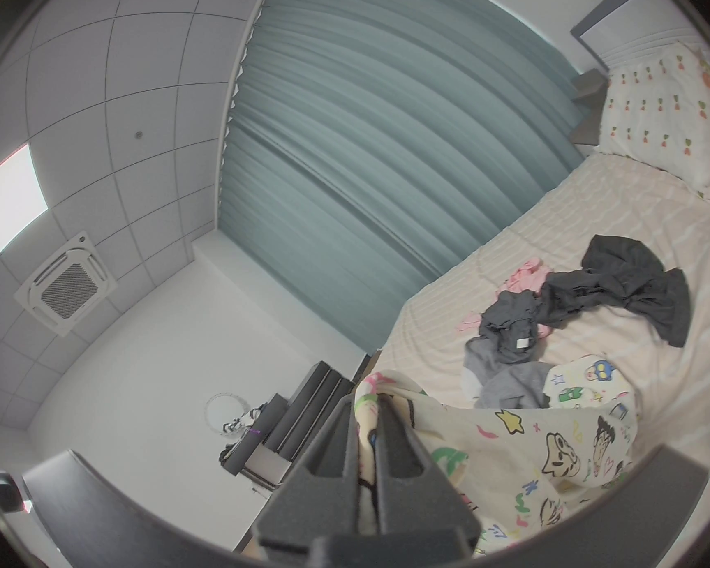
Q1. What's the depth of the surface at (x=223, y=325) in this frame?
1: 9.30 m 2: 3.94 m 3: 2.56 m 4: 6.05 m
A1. 3

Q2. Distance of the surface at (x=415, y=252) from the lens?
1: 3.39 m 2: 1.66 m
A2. 2

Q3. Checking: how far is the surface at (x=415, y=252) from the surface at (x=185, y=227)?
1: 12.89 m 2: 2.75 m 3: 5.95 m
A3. 2

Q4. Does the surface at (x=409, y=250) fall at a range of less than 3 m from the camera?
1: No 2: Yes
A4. 2

